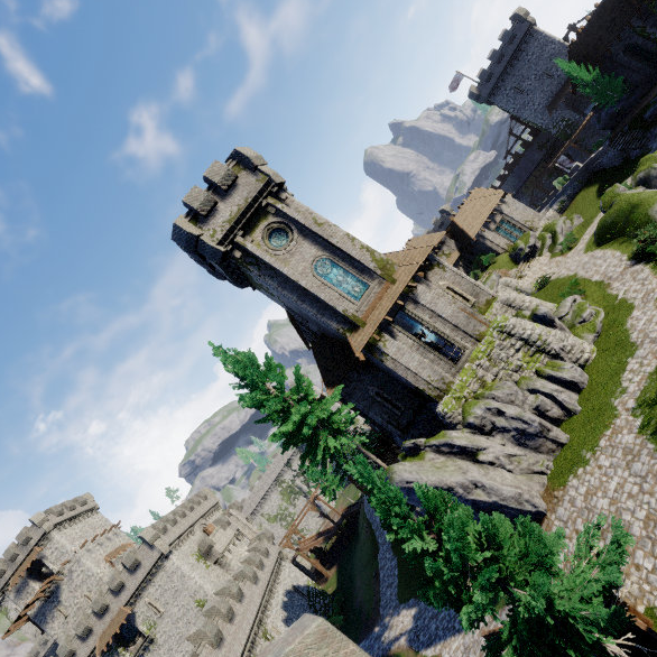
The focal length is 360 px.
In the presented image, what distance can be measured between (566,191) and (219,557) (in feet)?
210

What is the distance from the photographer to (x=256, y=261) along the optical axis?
76.7 feet

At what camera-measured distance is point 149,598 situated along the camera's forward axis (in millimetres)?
43915

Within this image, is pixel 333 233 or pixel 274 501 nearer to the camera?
pixel 333 233

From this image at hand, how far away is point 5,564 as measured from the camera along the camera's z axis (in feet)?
163

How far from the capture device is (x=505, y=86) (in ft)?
185

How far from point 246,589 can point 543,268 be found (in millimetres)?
41768

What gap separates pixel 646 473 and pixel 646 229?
51.1 feet

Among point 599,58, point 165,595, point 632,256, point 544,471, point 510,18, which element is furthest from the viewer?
point 510,18

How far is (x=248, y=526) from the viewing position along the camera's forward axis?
55.7 metres

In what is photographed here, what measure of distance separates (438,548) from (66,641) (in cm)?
5660

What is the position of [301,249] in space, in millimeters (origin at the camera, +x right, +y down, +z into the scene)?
(-1785, -5145, 23272)

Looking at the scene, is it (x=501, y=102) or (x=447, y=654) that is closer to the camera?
(x=447, y=654)

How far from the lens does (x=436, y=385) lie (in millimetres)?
21279

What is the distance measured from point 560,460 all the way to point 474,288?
12.4 m

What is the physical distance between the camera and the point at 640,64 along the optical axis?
36886mm

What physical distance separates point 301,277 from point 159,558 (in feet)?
142

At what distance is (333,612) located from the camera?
40055 millimetres

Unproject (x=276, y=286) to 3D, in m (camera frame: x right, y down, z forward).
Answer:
(-3.35, -2.72, 23.04)

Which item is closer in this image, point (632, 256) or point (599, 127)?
point (632, 256)

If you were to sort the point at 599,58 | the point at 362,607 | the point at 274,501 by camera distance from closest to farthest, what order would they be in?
the point at 362,607, the point at 599,58, the point at 274,501

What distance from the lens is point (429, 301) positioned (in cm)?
2223

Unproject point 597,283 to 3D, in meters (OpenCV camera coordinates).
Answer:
(17.83, -3.04, 23.89)
